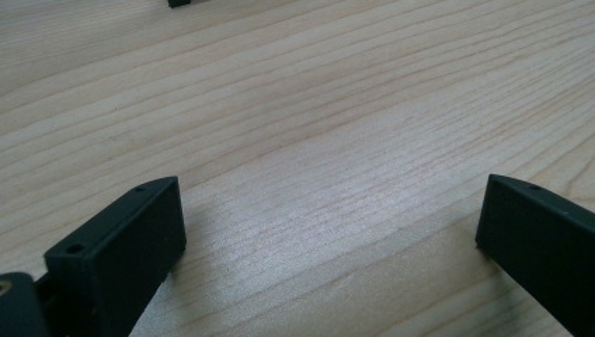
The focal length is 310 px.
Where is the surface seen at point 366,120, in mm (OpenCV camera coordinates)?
(22, -16, 98)

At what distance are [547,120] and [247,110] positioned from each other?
0.319 feet

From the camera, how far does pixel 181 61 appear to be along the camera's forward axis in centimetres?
10.9

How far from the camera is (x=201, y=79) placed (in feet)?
0.35

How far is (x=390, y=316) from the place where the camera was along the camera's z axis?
2.86 inches

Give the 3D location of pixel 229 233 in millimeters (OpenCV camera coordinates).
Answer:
(-18, 17, 82)

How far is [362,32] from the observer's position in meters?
0.12

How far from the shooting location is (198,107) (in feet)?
0.33

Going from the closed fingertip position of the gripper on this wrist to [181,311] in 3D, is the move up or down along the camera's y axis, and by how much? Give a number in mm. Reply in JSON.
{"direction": "down", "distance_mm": 27}

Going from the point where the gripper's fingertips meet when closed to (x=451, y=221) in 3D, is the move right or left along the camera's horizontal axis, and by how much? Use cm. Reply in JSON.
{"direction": "right", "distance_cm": 3.2}

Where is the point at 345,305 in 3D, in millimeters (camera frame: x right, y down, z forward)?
(12, 33, 74)

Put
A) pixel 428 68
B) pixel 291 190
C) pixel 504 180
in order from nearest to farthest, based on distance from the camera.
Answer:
pixel 504 180 → pixel 291 190 → pixel 428 68

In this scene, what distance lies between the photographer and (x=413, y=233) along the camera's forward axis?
0.08m

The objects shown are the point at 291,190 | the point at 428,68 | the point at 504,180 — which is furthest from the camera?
the point at 428,68

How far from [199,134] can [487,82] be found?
99mm

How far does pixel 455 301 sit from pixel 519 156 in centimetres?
5.0

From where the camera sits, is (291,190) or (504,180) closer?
(504,180)

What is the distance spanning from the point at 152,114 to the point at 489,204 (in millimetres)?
99

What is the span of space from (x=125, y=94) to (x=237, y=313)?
0.08 metres

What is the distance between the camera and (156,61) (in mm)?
109

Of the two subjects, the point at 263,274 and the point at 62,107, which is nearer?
the point at 263,274

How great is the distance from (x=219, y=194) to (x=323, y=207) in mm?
30

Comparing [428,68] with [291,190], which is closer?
[291,190]

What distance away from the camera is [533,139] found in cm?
9.4

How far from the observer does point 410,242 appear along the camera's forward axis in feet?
0.26

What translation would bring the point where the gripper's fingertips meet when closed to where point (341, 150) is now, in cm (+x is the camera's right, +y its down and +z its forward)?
(0.4, -1.3, -2.1)

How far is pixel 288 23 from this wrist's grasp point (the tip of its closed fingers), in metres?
0.07
